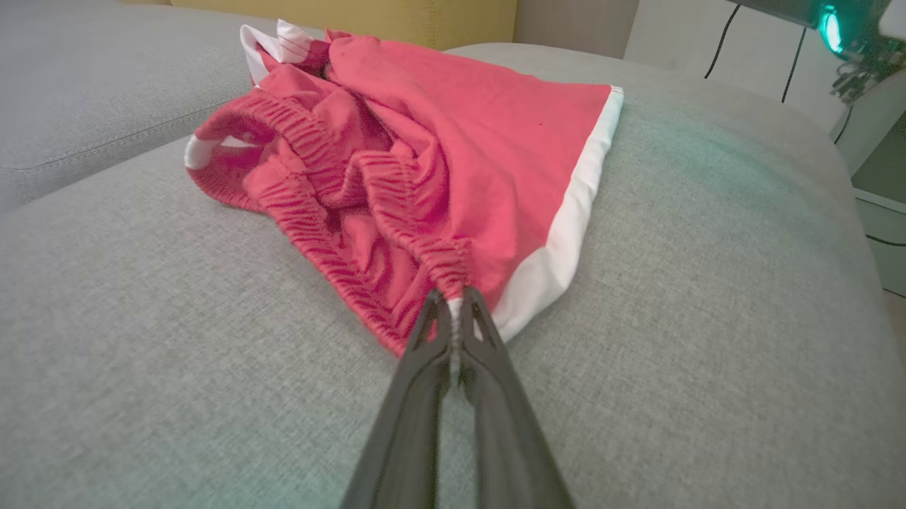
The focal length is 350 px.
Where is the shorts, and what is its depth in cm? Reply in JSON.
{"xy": [460, 141], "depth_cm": 13.8}
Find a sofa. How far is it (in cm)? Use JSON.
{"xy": [708, 283], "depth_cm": 15.3}
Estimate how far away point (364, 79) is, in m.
0.181
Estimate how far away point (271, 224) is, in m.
0.159
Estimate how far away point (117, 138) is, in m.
0.357
